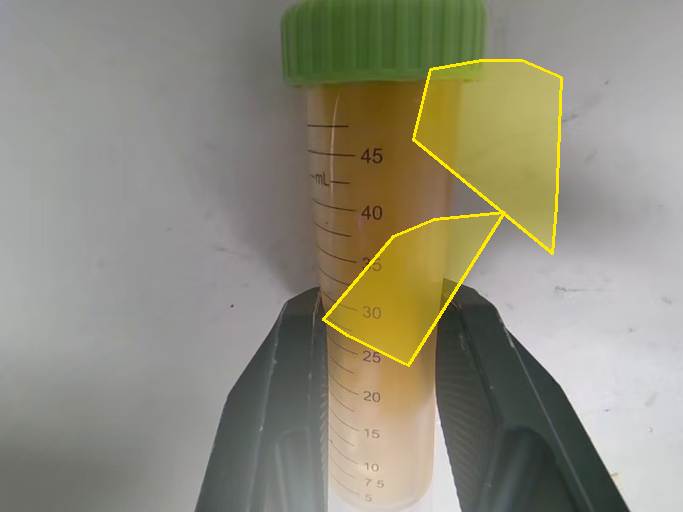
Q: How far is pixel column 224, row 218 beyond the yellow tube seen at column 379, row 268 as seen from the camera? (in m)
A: 0.027
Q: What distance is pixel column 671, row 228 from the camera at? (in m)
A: 0.092
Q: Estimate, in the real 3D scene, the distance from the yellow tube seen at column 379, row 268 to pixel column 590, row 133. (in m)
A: 0.052
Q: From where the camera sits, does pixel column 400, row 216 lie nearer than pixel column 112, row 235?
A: yes
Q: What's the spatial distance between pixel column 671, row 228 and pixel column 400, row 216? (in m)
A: 0.068
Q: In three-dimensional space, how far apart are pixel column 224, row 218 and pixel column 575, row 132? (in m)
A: 0.078
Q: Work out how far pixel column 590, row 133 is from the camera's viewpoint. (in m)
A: 0.083
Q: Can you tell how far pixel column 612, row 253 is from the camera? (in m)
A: 0.095
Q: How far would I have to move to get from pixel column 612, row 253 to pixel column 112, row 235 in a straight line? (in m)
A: 0.119
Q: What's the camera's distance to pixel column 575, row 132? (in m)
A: 0.083
